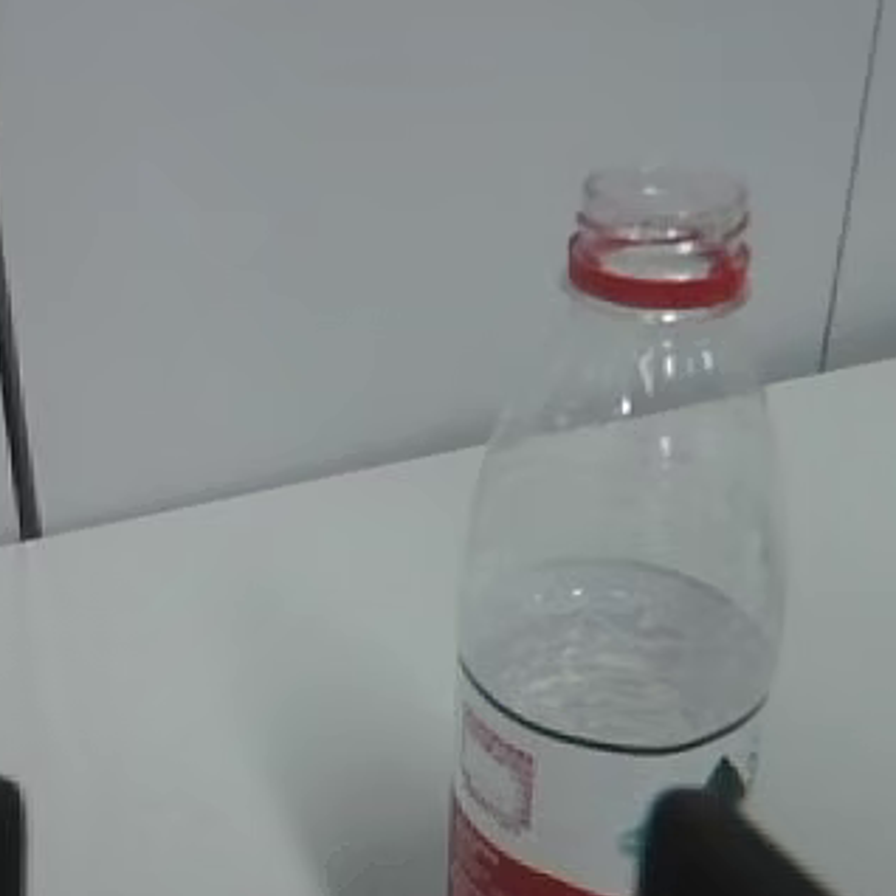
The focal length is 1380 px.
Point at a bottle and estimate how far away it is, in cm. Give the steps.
Position in the image: (621, 570)
Edge pixels: (460, 656), (770, 670)
Size in the image = √((770 - 460)² + (670 - 656)²) = 310 px
True size ≈ 5.7 cm
Depth = focal length · true size / size in the image = 1380 · 5.7 / 310 = 25.4 cm
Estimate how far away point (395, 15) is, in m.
0.525
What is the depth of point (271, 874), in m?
0.382
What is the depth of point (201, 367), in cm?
56.0
